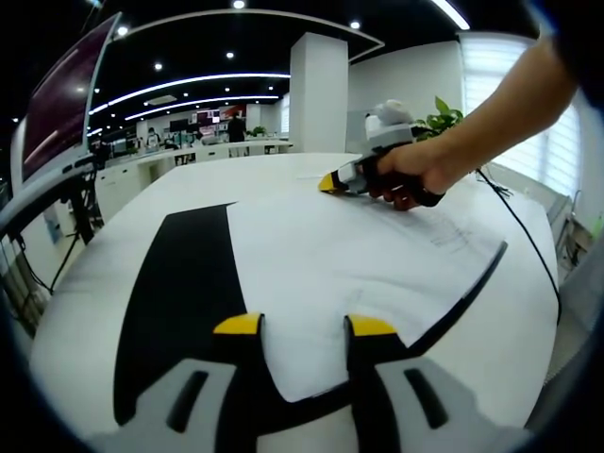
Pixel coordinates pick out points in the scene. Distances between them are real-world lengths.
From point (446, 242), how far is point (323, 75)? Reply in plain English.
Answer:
About 3.04 metres, straight-line.
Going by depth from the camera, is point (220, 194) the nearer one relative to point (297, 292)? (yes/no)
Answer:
no
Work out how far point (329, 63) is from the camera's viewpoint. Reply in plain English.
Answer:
Close to 2.21 metres.
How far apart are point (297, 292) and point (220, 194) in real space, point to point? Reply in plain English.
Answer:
It comes to 0.30 metres.
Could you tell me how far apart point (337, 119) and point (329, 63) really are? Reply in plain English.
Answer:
I get 0.94 metres.
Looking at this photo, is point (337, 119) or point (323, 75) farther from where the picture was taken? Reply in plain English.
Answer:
The more distant is point (337, 119).
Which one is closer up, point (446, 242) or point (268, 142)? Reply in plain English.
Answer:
The nearer one is point (446, 242).
